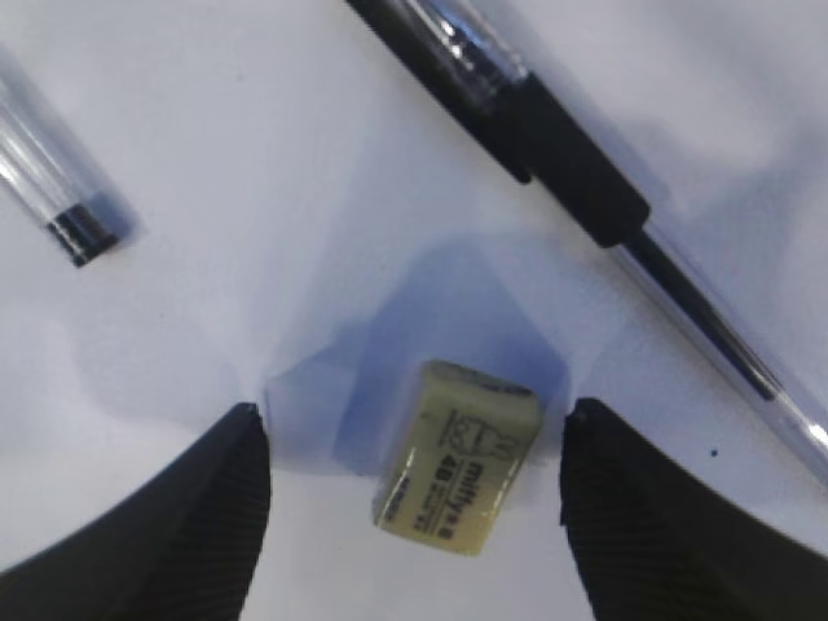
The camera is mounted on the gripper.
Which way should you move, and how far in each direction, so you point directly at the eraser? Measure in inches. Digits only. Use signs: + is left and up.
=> [-0.3, -0.1]
